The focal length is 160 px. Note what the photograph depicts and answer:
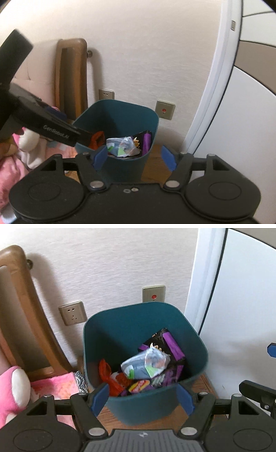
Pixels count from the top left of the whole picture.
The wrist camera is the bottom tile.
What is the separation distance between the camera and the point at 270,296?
275 mm

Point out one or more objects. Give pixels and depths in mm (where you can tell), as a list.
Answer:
- teal trash bin [144,342]: 449 mm
- pink plush toy [0,393]
- crumpled silver-grey wrapper [144,364]: 367 mm
- purple-and-black packet [172,346]: 393 mm
- wooden floor [203,384]: 512 mm
- small striped candy wrapper [139,386]: 368 mm

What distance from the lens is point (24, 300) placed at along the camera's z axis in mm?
310

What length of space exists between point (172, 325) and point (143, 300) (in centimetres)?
20.2

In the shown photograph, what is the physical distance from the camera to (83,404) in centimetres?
8.4

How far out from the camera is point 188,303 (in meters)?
0.601

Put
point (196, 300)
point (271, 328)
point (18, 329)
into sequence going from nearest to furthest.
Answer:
point (271, 328) → point (18, 329) → point (196, 300)

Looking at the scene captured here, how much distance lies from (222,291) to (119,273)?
340 millimetres

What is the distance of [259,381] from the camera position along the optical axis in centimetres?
35.6

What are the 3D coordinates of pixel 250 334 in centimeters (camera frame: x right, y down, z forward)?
(32.6, -2.0, 37.6)

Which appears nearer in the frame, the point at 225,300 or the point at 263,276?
the point at 263,276

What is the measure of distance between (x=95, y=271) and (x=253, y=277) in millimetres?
439

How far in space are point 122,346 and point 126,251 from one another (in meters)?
0.274

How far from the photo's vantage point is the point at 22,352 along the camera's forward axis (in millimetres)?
450

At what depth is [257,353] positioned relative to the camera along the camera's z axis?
0.356 meters

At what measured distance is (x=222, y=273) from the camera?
0.433 meters

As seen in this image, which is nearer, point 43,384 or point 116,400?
point 116,400

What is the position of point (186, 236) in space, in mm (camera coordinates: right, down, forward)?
(143, -324, 399)
